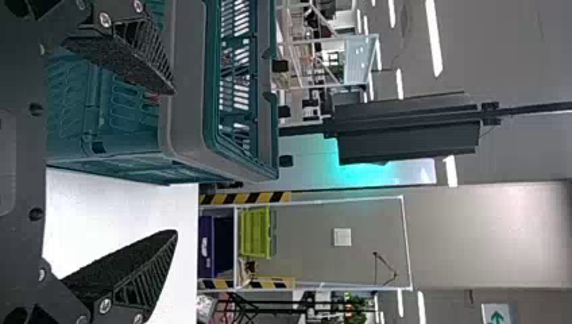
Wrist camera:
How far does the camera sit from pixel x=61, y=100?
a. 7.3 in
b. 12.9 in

b

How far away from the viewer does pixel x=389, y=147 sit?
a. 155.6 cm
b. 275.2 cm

a

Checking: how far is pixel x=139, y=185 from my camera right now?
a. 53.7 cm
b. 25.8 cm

a

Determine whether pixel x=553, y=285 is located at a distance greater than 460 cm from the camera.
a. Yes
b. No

b

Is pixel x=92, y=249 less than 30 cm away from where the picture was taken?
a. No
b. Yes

a

